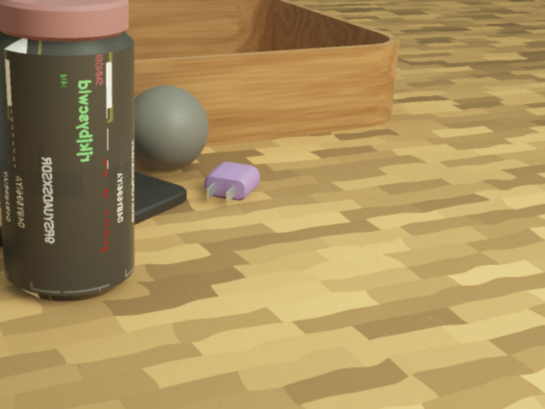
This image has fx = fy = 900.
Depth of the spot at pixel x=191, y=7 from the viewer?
around 89.1 cm
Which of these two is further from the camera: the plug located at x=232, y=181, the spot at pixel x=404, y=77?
the spot at pixel x=404, y=77
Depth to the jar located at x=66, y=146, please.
around 39.2 cm
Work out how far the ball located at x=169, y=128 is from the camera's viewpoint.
around 56.8 cm
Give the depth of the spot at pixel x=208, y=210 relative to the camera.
around 54.2 cm
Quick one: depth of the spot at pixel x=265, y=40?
around 91.8 cm
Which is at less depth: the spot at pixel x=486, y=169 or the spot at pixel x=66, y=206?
the spot at pixel x=66, y=206
